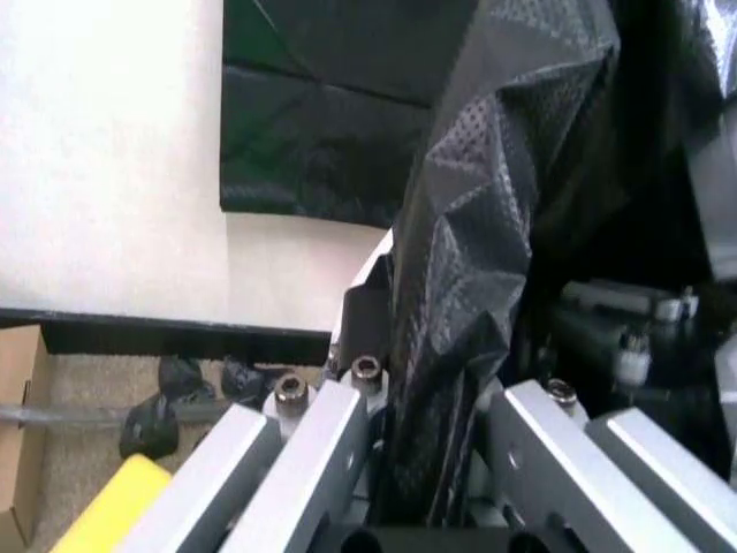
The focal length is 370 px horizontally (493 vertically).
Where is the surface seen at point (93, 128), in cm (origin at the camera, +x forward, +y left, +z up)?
(38.0, 27.8, 11.6)

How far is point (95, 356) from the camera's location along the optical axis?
0.507 m

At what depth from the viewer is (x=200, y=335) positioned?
53.3 cm

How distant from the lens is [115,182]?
0.411 meters

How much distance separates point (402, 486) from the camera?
0.296 ft

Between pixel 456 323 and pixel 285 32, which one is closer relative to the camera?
pixel 456 323

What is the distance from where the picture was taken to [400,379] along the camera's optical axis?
88 millimetres

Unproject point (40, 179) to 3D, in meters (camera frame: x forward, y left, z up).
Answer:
(0.391, 0.342, 0.080)

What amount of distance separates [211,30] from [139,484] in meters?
0.357

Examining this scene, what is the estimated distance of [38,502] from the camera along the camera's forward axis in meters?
0.386

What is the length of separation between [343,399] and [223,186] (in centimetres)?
36.2

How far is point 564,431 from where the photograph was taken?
0.238ft

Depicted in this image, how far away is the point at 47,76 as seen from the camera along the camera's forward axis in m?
0.351

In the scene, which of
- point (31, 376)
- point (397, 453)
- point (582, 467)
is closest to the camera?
point (582, 467)

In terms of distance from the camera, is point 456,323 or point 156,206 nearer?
point 456,323

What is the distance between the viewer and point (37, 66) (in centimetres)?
34.6

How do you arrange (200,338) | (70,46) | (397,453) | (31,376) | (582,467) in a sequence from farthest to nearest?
(200,338) > (31,376) > (70,46) > (397,453) > (582,467)

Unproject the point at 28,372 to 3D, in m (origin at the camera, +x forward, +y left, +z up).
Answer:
(0.412, 0.375, -0.077)

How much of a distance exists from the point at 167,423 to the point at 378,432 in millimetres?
439

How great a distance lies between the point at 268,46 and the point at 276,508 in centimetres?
36.9

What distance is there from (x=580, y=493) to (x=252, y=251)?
1.550 ft

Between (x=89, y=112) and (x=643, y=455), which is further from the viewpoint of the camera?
(x=89, y=112)

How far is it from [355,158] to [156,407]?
322mm
